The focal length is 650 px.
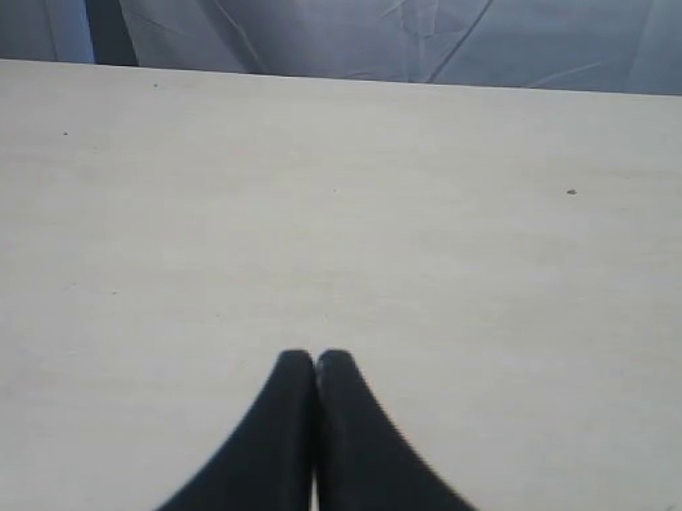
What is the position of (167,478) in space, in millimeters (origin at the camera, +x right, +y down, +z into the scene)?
(-76, 97, 289)

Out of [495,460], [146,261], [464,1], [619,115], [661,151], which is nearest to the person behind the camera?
[495,460]

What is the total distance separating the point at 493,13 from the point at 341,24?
0.172m

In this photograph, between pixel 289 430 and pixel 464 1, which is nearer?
pixel 289 430

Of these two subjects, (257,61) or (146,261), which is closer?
(146,261)

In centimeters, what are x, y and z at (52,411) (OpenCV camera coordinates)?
(-13.7, 7.4, 31.0)

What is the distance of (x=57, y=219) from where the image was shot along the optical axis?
0.426m

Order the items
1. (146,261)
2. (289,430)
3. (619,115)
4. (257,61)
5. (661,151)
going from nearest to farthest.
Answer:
(289,430)
(146,261)
(661,151)
(619,115)
(257,61)

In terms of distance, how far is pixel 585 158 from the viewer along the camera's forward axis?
554mm

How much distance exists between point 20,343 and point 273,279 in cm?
14.2

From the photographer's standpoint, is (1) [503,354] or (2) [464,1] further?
(2) [464,1]

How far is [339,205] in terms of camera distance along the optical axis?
467mm

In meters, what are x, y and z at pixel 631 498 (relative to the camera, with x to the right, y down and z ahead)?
(0.127, 0.107, 0.303)

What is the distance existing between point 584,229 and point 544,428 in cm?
18.7

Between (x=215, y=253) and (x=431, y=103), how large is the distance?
29.9cm

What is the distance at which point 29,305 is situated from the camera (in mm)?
363

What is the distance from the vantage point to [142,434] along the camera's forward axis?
0.999 ft

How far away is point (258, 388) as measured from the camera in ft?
1.088

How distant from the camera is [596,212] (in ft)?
1.601

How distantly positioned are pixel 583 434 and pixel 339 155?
0.283 metres

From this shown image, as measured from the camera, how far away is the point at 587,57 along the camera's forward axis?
2.485ft

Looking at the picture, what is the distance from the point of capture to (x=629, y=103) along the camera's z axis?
0.652m

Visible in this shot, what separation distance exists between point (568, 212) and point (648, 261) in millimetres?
65
